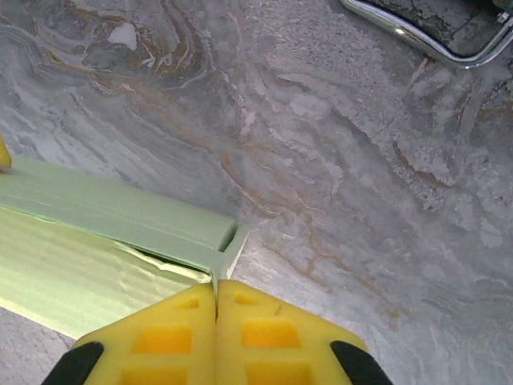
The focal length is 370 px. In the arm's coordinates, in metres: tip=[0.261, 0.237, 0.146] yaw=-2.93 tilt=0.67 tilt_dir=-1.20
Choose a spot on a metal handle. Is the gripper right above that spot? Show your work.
Metal handle: at (379, 16)
Where the gripper would land: (243, 268)
Gap right in the image: about 0.089 m
Gap up in the image: about 0.150 m
Image right, in the arm's axes = (cos(yaw), sin(yaw)) = (cos(-2.93), sin(-2.93)) = (-0.978, -0.210)
Image up, in the arm's axes = (-sin(yaw), cos(yaw)) = (0.210, -0.978)
Move = gap right * image right + gap up * image up = 0.089 * (-0.978, -0.210) + 0.150 * (0.210, -0.978) = (-0.056, -0.165) m
Goal = tip + move = (0.261, 0.237) + (-0.056, -0.165) = (0.205, 0.072) m
Length of the move = sqrt((-0.056)^2 + (-0.165)^2) = 0.174 m
Lined up (within 0.02 m)? 0.174 >= 0.02, so no
